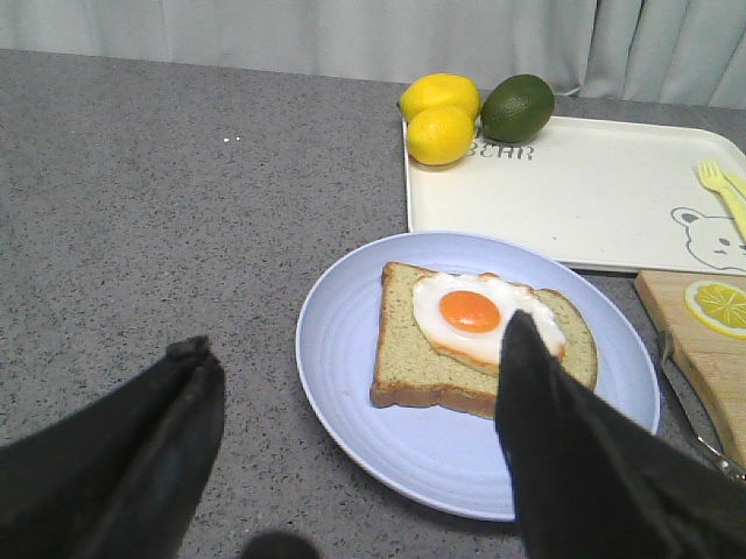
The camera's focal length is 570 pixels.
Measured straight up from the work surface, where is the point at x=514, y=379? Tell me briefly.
It's 0.215 m up.
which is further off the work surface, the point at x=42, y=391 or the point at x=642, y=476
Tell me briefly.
It's the point at x=642, y=476.
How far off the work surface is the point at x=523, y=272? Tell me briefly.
Its height is 0.020 m.
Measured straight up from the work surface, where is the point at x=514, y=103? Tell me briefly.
Its height is 0.052 m.
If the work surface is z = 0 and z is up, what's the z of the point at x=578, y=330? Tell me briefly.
It's 0.026 m up.
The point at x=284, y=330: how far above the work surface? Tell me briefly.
It's 0.000 m up.
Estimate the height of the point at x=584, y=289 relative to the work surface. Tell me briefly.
Its height is 0.030 m.
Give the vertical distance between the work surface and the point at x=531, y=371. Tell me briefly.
Its height is 0.222 m.
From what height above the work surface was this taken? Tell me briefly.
It's 0.301 m up.
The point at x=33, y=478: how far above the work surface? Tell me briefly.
Its height is 0.236 m.
